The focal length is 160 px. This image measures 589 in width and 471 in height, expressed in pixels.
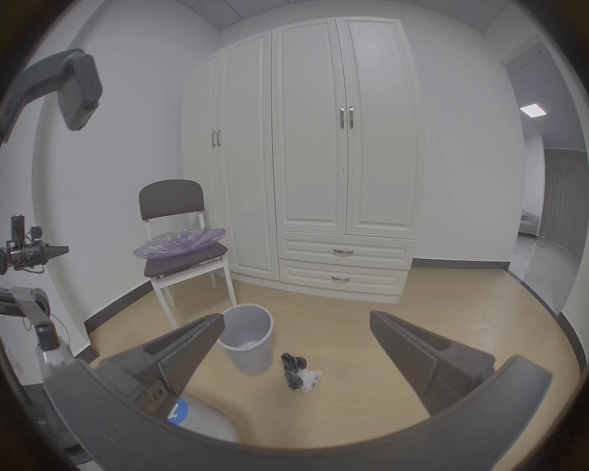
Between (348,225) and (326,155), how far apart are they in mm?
377

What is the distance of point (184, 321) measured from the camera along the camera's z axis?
768 millimetres

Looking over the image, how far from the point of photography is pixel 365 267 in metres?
0.854

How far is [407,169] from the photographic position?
25.14 inches

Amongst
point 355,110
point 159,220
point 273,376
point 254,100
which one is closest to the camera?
point 273,376

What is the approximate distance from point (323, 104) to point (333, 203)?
1.706 feet

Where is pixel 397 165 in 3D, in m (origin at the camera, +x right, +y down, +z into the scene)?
(0.501, -0.342, 0.649)

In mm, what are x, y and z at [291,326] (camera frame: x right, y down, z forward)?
(-16, 489, 786)

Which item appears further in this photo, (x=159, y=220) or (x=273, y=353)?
(x=159, y=220)

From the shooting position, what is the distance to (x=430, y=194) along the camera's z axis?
1.072 m

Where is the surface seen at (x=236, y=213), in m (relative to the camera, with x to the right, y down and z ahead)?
(-0.383, -0.145, 1.007)

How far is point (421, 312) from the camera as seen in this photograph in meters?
0.767

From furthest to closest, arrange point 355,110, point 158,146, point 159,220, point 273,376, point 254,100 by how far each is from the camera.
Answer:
1. point 159,220
2. point 158,146
3. point 254,100
4. point 355,110
5. point 273,376

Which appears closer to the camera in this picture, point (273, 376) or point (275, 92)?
point (273, 376)

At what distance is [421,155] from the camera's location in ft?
1.944

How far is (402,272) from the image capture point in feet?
2.618

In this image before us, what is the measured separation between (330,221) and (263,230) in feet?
1.362

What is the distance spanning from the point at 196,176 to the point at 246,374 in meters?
1.240

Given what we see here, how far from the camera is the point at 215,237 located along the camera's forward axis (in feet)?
2.309

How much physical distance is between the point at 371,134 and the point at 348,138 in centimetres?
11.5

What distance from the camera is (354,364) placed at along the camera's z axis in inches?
21.61

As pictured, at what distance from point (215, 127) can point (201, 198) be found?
0.483 metres

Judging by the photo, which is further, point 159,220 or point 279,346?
point 159,220
